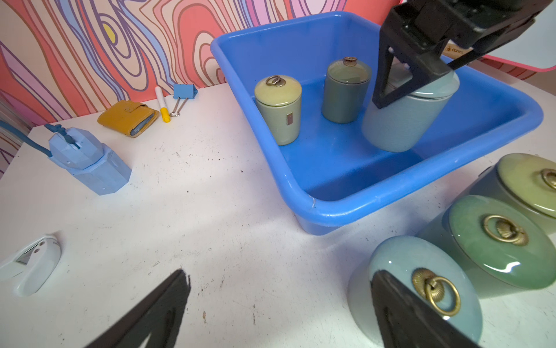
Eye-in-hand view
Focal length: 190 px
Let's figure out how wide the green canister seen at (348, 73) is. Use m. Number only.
0.076

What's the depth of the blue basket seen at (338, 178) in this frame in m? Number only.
0.319

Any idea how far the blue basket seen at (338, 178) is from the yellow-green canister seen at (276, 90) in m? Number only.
0.165

